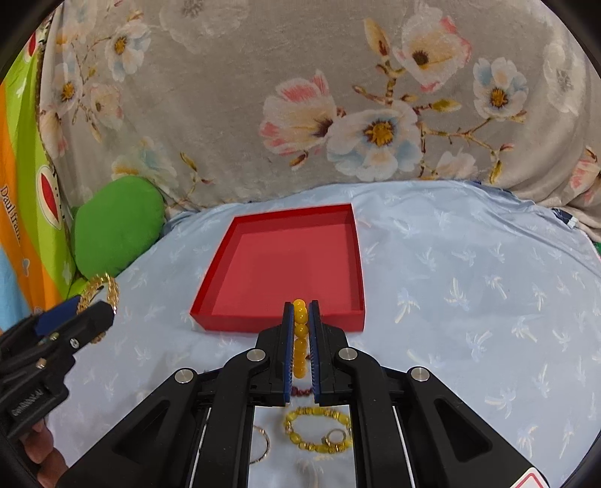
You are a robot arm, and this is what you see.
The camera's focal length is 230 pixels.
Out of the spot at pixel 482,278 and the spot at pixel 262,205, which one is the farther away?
Out of the spot at pixel 482,278 and the spot at pixel 262,205, the one further from the camera is the spot at pixel 262,205.
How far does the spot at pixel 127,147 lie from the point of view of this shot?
Relative to the camera, the spot at pixel 127,147 sits at a depth of 491 millimeters.
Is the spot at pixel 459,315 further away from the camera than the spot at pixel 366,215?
No
